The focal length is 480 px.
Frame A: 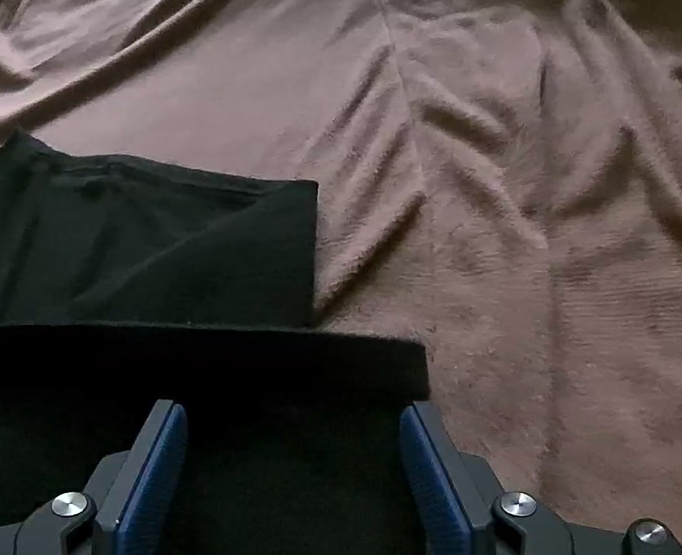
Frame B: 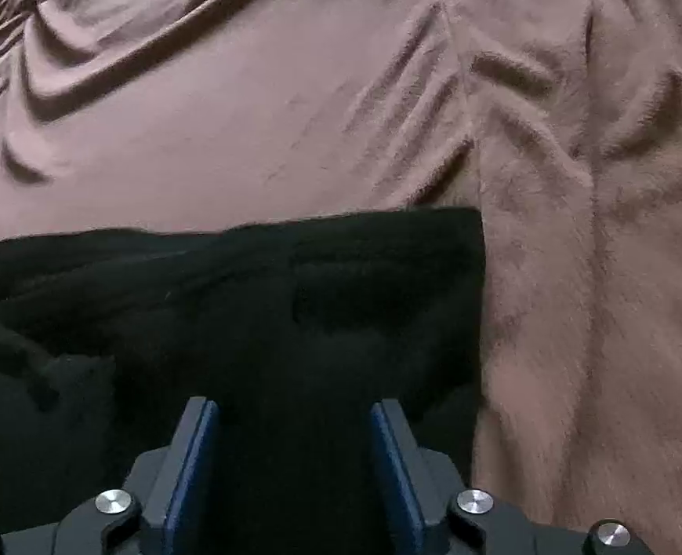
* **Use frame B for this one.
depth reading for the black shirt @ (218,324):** 153 mm
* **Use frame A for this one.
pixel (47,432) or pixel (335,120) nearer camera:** pixel (47,432)
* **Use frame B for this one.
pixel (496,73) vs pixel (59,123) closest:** pixel (496,73)
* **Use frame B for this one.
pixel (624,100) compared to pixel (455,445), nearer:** pixel (455,445)
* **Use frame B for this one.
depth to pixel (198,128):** 256 mm
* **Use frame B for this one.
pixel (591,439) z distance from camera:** 123 mm
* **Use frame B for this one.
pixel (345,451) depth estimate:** 132 mm
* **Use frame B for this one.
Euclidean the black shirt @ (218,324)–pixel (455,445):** 81 mm
